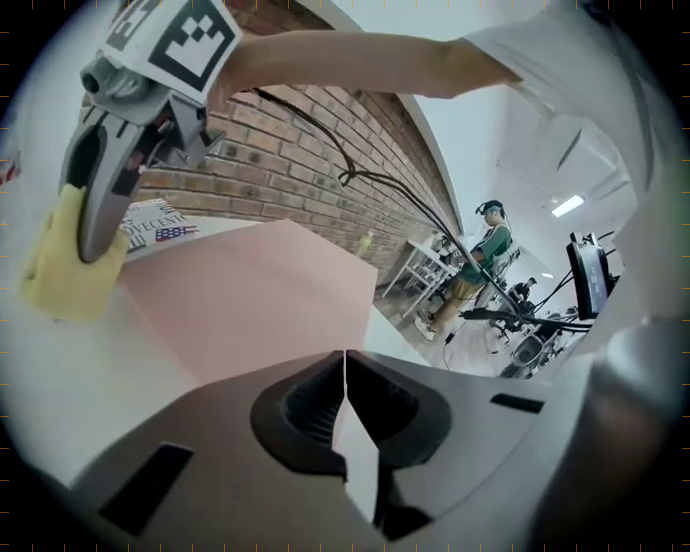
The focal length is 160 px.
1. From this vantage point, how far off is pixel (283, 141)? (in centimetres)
45.2 cm.
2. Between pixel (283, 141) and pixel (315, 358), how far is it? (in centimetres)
64.9 cm.
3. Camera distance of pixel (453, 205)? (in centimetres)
186.6 cm.
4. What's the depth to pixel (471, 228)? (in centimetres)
314.6 cm.
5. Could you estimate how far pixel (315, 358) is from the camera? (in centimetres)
9.2 cm.
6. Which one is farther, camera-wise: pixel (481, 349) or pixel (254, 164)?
Pixel (481, 349).
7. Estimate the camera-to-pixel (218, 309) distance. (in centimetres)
12.0 cm.
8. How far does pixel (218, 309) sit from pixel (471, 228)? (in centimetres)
445.4 cm.
